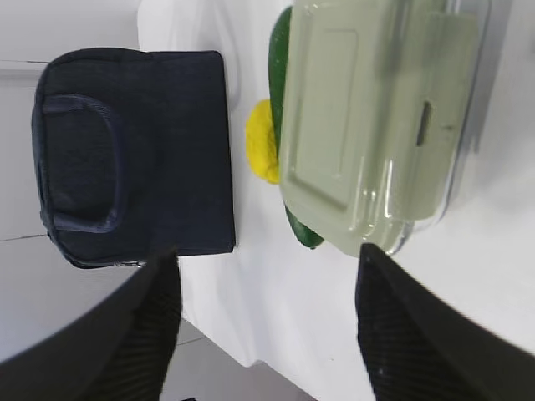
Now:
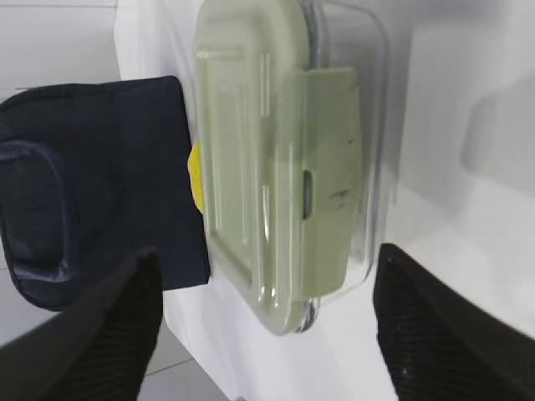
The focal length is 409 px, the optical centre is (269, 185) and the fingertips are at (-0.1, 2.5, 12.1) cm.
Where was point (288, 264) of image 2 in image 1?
[395, 187]
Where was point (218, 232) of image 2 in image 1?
[298, 174]
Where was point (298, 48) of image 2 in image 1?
out of view
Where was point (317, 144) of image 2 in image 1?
[439, 79]
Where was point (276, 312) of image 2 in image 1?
[372, 231]
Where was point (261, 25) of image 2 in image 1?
out of view
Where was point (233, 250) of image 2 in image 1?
[318, 187]
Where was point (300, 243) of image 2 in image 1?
[410, 167]
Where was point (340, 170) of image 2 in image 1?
[451, 107]
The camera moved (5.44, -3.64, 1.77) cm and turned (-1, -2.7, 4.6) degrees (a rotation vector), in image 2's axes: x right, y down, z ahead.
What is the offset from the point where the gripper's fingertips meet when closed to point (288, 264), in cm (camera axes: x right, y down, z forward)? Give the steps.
In image 1: (395, 187)
Lens distortion: small
Corrected for the turn = (395, 187) rotated by (1, 2.7, -4.6) degrees = (416, 169)
Disparity in x = 416 - 288 = 128 px
Pixels from centre = 416 - 269 = 147 px
Depth = (focal length × move right - pixels from centre × move ahead) / disparity = (409 × 5.44 - 147 × 1.77) / 128 = (2224.96 - 260.19) / 128 = 1964.77 / 128 = 15.3 cm
Right of the camera = (x - centre x) × depth / focal length = (288 - 269) × 15.3 / 409 = 0.7 cm
Down from the camera = (y - centre y) × depth / focal length = (264 - 185) × 15.3 / 409 = 3.0 cm
From the fingertips = (right, down, depth) - fingertips = (0.7, 3.0, 15.3) - (-0.1, 2.5, 12.1) = (0.8, 0.5, 3.2) cm
Between the fingers? no
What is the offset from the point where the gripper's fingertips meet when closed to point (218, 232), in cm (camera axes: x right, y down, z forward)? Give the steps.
In image 1: (298, 174)
Lens distortion: small
Corrected for the turn = (298, 174) rotated by (1, 2.7, -4.6) degrees = (316, 164)
Disparity in x = 316 - 218 = 98 px
Pixels from centre = 316 - 269 = 47 px
Depth = (focal length × move right - pixels from centre × move ahead) / disparity = (409 × 5.44 - 47 × 1.77) / 98 = (2224.96 - 83.19) / 98 = 2141.77 / 98 = 21.9 cm
Right of the camera = (x - centre x) × depth / focal length = (218 - 269) × 21.9 / 409 = -2.7 cm
Down from the camera = (y - centre y) × depth / focal length = (232 - 185) × 21.9 / 409 = 2.5 cm
From the fingertips = (right, down, depth) - fingertips = (-2.7, 2.5, 21.9) - (-0.1, 2.5, 12.1) = (-2.6, 0.0, 9.8) cm
Between the fingers? no
